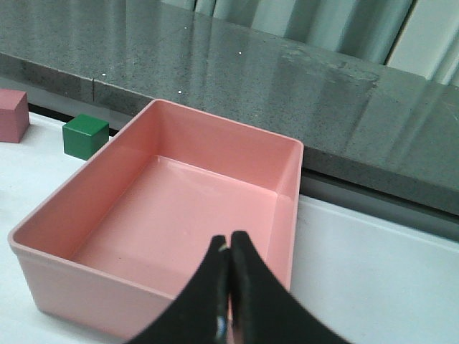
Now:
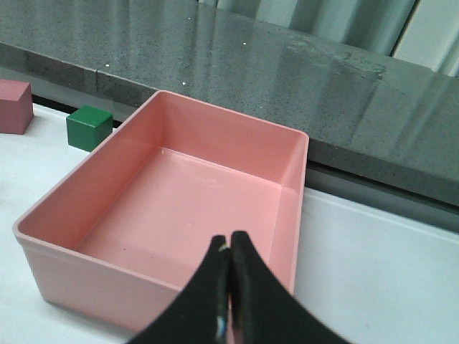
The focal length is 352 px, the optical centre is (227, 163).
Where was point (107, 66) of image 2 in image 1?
[103, 75]
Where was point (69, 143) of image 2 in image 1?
[65, 152]
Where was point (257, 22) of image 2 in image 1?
[252, 31]
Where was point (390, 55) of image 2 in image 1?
[384, 64]
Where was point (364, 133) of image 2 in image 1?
[358, 141]
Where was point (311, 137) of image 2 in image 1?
[306, 145]
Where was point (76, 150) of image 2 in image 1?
[72, 158]
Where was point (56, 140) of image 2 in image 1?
[52, 149]
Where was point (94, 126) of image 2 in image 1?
[90, 135]
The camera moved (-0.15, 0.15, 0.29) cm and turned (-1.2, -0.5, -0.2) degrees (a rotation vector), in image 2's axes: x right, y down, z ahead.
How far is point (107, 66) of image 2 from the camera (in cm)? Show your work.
Same point in image 1: (103, 75)
Lens distortion: small
With the camera's turn undone = (103, 75) rotated by (1.2, 0.5, 0.2) degrees = (106, 67)
Parallax in x = 106 - 107 = -1 px, too small to triangulate
Depth by eye ≈ 58.0 cm
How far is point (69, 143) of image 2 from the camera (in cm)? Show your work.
Same point in image 1: (65, 152)
Lens distortion: small
With the camera's turn undone = (65, 152) rotated by (1.2, 0.5, 0.2) degrees = (69, 144)
Parallax in y = 144 - 143 = 1 px, too small to triangulate
Depth by eye ≈ 55.0 cm
